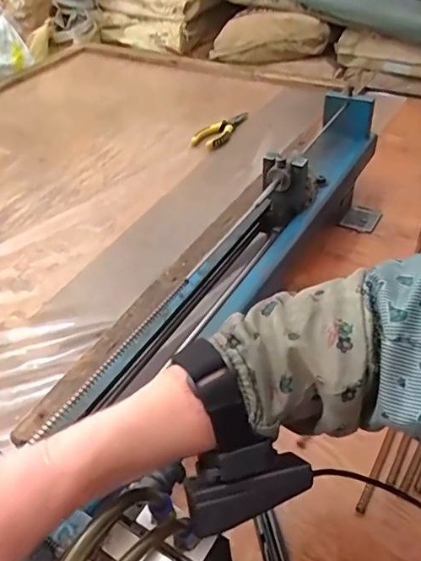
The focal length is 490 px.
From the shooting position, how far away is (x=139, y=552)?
0.26 m

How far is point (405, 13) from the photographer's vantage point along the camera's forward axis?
1.44 metres

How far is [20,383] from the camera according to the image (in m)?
0.55

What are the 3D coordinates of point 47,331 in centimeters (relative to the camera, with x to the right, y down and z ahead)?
(-20.0, 6.3, 60.2)

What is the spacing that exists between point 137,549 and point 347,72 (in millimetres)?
1769

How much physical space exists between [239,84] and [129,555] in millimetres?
1027

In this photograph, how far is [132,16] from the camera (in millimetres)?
1849

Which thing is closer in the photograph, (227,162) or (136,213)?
(136,213)

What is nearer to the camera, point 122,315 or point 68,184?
point 122,315

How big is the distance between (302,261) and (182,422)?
446mm

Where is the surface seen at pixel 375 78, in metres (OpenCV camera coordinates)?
(0.551, -0.675, 1.660)

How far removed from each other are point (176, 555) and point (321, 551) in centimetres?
16.7

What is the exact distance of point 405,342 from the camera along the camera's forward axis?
25.8cm

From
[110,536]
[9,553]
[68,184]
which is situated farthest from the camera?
[68,184]

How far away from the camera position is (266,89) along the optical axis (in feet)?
3.62

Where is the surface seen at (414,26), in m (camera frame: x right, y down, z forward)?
(0.597, -0.743, 1.453)

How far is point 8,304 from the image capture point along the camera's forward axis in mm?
642

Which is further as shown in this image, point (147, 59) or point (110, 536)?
point (147, 59)

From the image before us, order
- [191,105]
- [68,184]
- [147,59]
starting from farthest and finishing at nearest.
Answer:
[147,59] → [191,105] → [68,184]

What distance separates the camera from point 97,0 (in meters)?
1.86

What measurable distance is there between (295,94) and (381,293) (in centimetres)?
91.0

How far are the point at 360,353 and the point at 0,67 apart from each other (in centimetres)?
143.9

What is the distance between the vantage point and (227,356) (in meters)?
0.28
